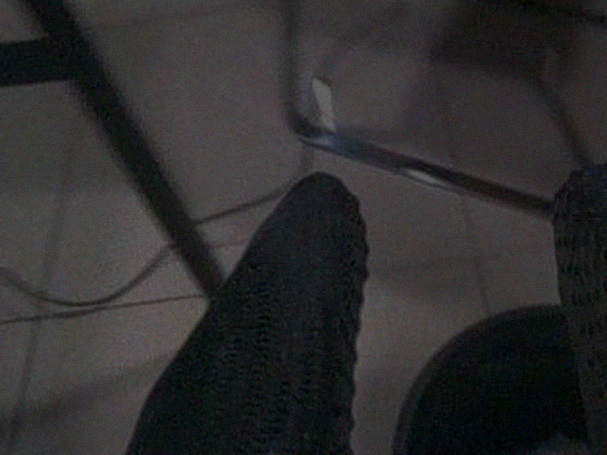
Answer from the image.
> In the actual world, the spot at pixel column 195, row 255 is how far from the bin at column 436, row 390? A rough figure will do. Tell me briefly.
About 27 cm.
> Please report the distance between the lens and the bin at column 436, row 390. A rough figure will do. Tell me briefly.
63 cm, roughly.
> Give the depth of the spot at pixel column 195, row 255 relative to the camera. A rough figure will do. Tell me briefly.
Depth: 77 cm.
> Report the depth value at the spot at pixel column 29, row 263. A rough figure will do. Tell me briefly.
Approximately 106 cm.
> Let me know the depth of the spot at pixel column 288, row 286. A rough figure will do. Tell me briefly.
It's roughly 7 cm from the lens.
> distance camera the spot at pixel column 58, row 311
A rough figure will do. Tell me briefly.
The camera is 101 cm from the spot at pixel column 58, row 311.
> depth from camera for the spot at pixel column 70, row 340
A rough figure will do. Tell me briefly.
Somewhere near 98 cm.
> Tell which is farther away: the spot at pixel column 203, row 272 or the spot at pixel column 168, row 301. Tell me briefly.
Looks like the spot at pixel column 168, row 301.
